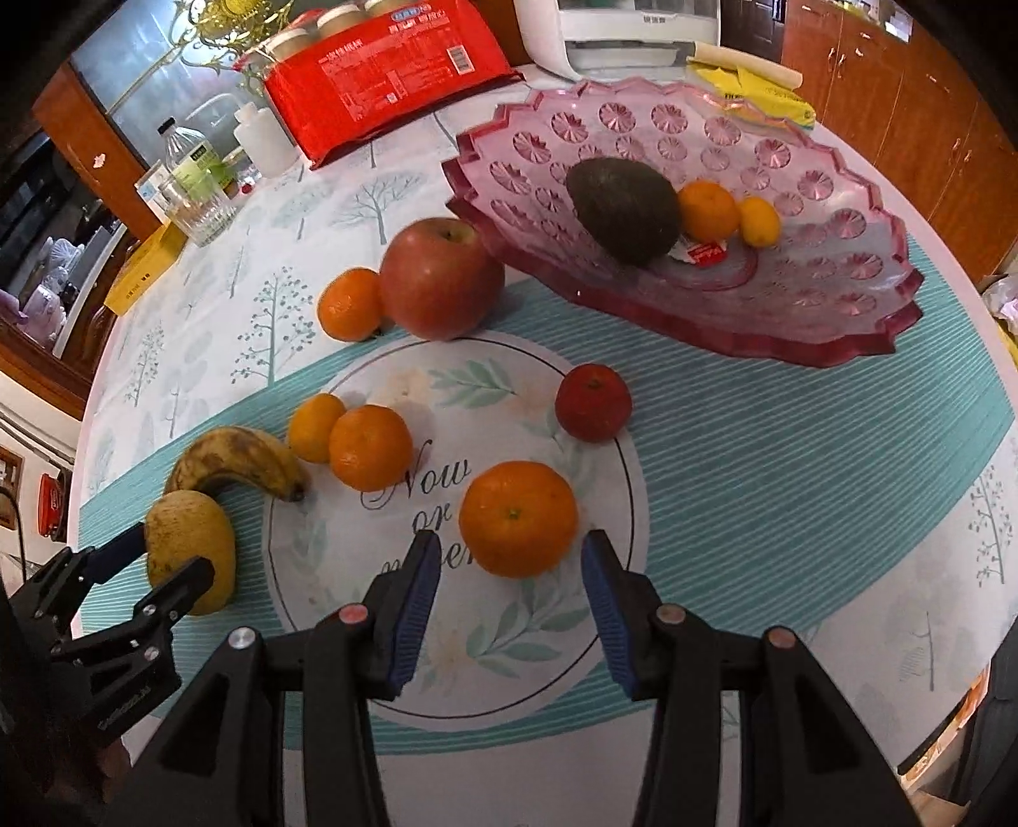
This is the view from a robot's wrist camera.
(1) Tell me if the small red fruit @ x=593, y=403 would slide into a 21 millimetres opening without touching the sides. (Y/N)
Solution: N
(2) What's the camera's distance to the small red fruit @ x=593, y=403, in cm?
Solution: Its depth is about 15.4 centimetres.
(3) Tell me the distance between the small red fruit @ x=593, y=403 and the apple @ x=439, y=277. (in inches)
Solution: Looks like 3.5 inches.
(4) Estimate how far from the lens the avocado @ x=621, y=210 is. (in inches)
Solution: 6.5 inches.
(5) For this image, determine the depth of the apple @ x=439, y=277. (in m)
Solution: That's 0.164 metres.
